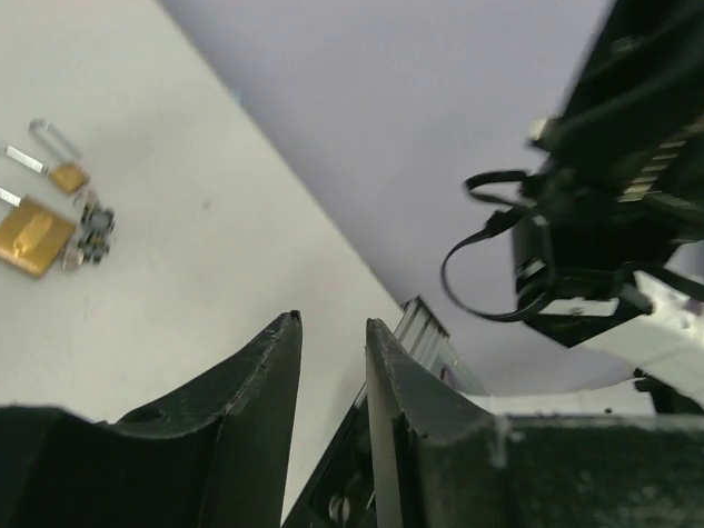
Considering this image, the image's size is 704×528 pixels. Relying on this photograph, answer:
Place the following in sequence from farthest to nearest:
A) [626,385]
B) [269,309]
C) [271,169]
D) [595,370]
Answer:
1. [595,370]
2. [271,169]
3. [269,309]
4. [626,385]

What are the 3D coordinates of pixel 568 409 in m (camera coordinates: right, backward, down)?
(0.207, -0.456, 0.139)

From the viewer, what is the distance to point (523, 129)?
638mm

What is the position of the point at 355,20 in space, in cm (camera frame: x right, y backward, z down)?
(0.4, -65.5, -33.1)

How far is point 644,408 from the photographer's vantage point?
427 mm

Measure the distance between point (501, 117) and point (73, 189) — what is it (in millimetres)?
521

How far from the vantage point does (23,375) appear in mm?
394

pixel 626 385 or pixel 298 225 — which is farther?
pixel 298 225

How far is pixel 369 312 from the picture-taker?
2.419 feet

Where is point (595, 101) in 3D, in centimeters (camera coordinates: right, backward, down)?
(7.6, -15.0, -5.0)

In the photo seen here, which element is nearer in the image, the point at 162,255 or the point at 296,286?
the point at 162,255

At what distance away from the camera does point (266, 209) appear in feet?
2.218

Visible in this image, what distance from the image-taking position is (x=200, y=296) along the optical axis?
54.5cm

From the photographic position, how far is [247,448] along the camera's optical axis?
79mm

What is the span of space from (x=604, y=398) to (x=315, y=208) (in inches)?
18.67

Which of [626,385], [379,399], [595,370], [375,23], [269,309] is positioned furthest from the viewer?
[595,370]

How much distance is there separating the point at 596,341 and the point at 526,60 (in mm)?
431

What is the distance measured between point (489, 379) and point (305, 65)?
0.607m

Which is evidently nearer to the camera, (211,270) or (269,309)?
(211,270)

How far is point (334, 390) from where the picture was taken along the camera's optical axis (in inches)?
24.54

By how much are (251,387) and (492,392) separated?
851 mm

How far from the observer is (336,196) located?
80.0 centimetres

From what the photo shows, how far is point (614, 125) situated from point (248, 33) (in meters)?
0.702
